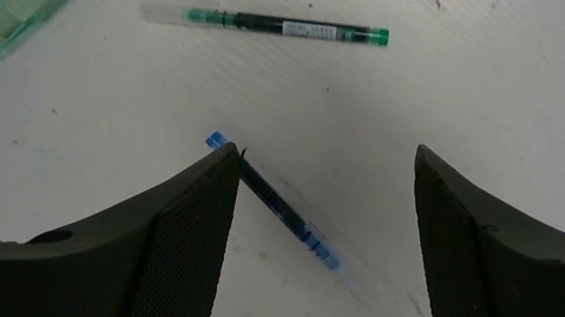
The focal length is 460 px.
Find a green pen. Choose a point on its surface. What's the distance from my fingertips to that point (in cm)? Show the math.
Where the fingertips would meet: pixel (325, 153), depth ≈ 14.9 cm
Green pen: pixel (159, 10), depth ≈ 26.4 cm
Forward = object depth − fingertip depth = 26.4 − 14.9 = 11.5 cm
Right of the fingertips ≈ -10.0 cm
Down from the fingertips ≈ -7.0 cm
Total distance = √(forward² + right² + down²) = √(11.5² + (-10.0)² + (-7.0)²) = 16.8 cm
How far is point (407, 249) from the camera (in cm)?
28.8
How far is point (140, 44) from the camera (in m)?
0.270
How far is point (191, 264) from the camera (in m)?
0.103
